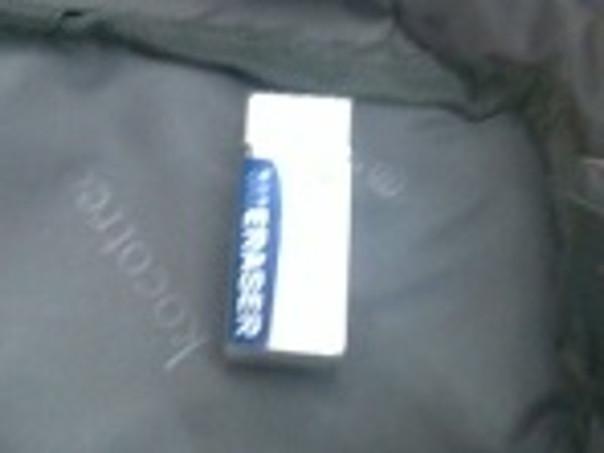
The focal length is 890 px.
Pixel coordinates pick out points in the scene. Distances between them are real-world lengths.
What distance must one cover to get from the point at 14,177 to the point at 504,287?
0.275 feet

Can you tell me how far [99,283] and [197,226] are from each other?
0.062 feet

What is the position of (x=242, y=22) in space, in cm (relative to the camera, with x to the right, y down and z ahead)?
(-1.1, -3.8, 16.5)

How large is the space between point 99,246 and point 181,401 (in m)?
0.029

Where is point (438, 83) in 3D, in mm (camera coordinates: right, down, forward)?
(24, -26, 165)

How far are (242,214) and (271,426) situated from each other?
0.033 meters

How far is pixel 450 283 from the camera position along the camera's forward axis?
0.491 feet

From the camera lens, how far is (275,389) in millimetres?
141

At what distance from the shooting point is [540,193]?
15.8cm

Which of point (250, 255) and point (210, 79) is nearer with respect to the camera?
point (250, 255)

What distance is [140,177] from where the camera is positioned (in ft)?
0.495

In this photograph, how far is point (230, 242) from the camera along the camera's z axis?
14.9 centimetres

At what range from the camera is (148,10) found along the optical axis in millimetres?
164

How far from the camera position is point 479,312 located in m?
0.148

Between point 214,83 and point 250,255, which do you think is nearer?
point 250,255

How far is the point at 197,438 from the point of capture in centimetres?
13.6

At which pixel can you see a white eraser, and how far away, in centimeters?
(291, 226), 13.9 centimeters
